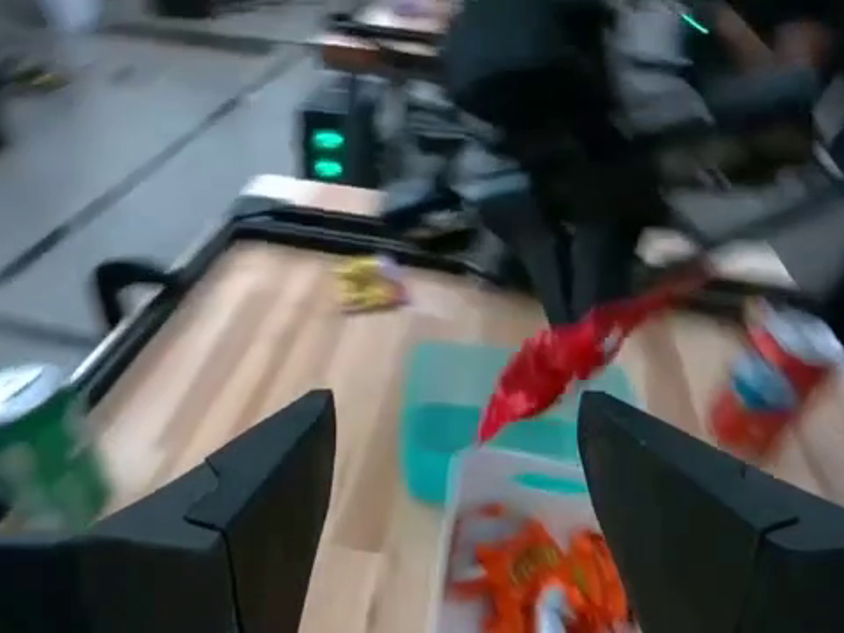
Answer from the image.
Query: Estimate how much forward motion is left before the fingertips draw level with the green can. Give it in cm. Return JSON.
Result: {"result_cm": 19.8}
Query: The green can sits on which side of the fingers, left or right? Return JSON.
Result: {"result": "left"}
